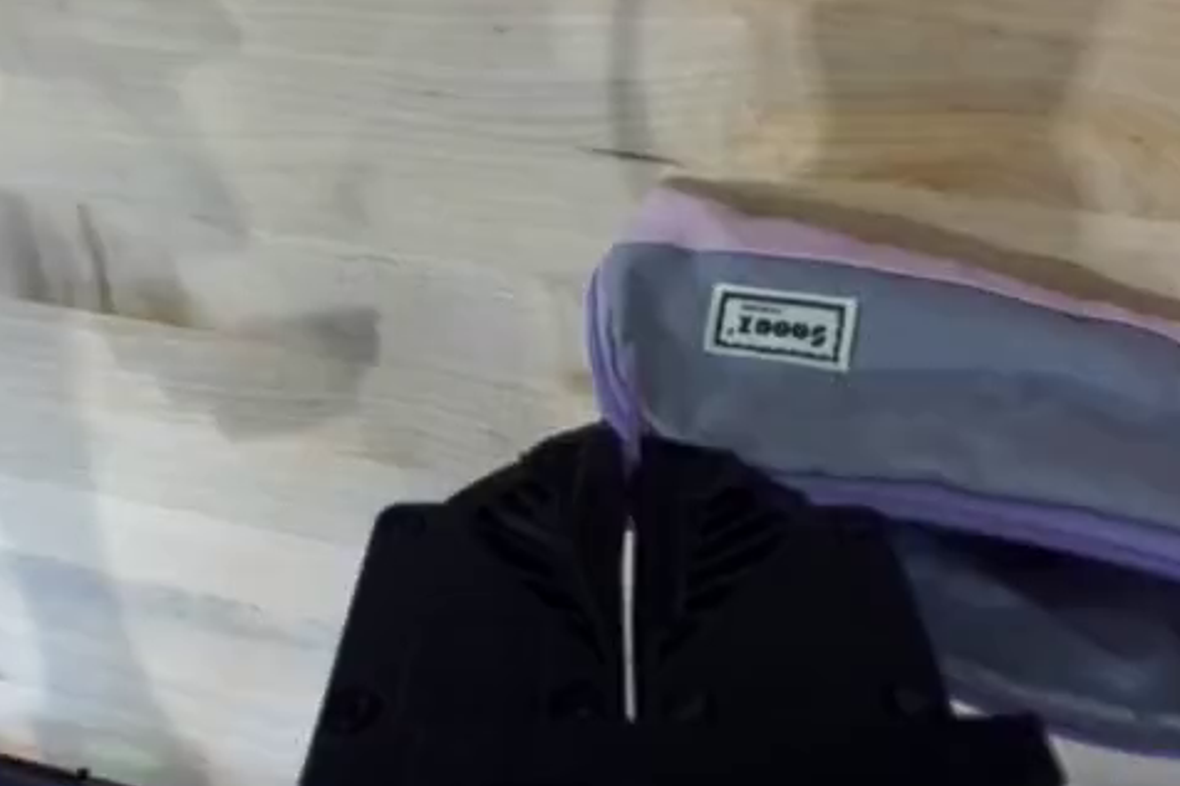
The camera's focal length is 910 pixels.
<question>Could you tell me the width of the white label at pixel <792, 326> in centimeters? A rough figure will do. Digits only.</question>
<answer>2</answer>
<question>What's the physical length of the white label at pixel <792, 326> in centimeters? A rough figure will do. Digits only.</question>
<answer>4</answer>
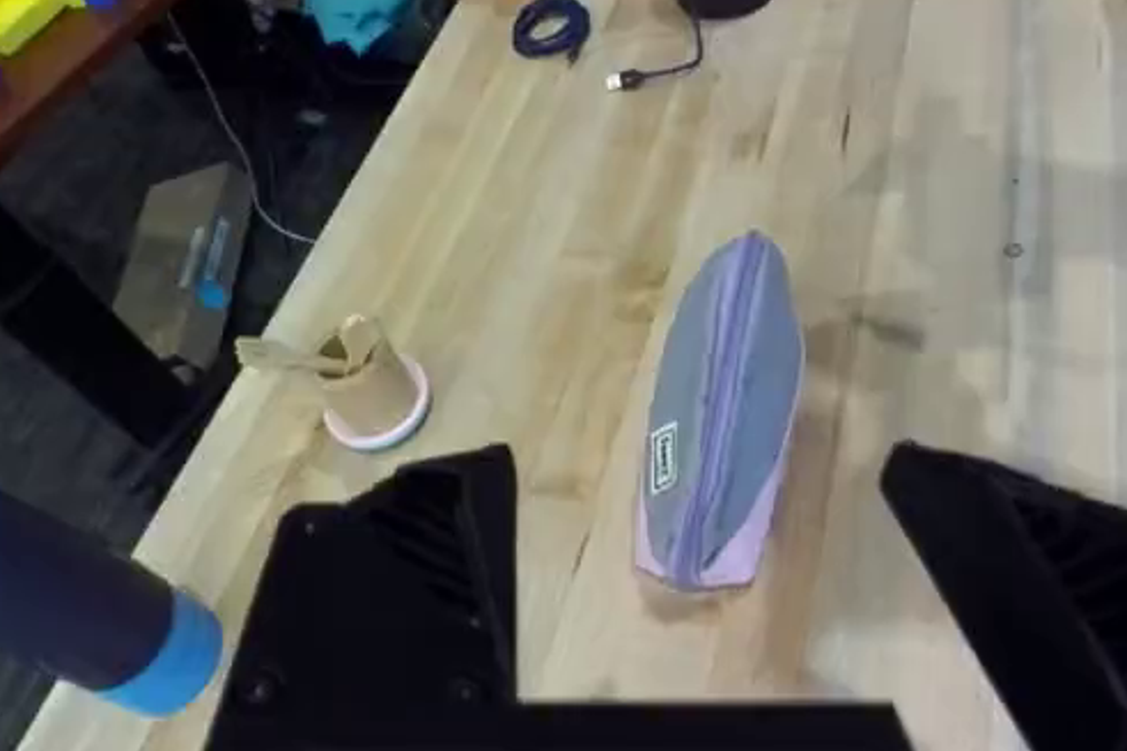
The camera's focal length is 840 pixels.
<question>Could you tell me the width of the bag at pixel <728, 384> in centimeters? A rough figure will do. Digits only.</question>
<answer>8</answer>
<question>What's the physical length of the bag at pixel <728, 384> in centimeters? A rough figure will do. Digits only.</question>
<answer>21</answer>
